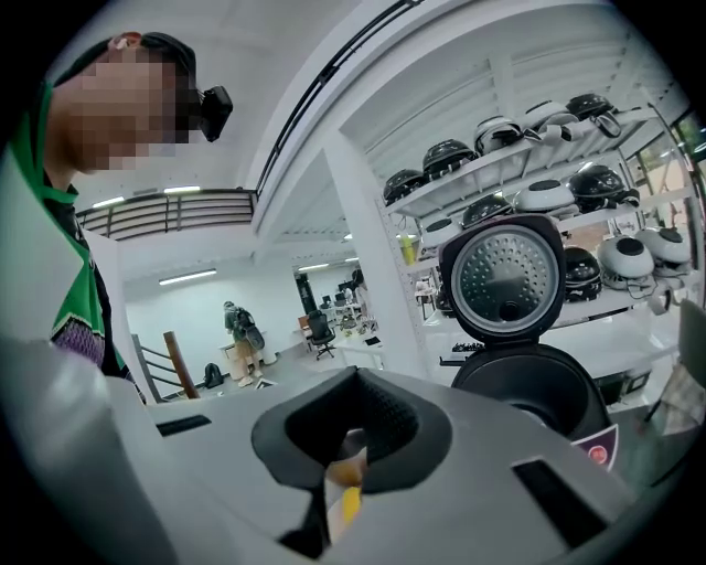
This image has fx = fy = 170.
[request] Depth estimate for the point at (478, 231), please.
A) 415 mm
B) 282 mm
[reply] B
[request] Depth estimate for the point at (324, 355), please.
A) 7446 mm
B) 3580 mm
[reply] B
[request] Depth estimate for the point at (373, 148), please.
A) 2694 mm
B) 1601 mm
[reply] B
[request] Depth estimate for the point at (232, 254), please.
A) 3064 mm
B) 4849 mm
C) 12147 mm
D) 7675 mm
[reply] A
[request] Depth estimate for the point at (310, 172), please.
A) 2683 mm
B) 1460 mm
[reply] B
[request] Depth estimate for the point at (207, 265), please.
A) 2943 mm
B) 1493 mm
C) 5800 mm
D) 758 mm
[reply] A
